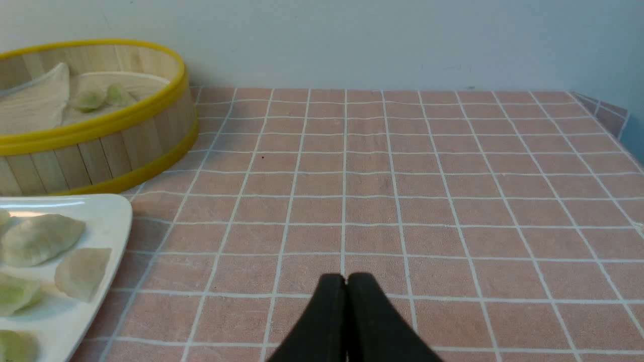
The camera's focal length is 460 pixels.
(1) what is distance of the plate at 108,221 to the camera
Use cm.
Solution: It's roughly 35.7 centimetres from the lens.
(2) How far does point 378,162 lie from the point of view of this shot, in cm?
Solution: Somewhere near 44.6 centimetres.
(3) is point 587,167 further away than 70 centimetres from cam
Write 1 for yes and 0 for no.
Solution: 0
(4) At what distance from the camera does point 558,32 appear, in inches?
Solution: 21.3 inches.
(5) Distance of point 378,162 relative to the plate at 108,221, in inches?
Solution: 9.6 inches
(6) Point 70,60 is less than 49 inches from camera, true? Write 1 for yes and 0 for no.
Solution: 1
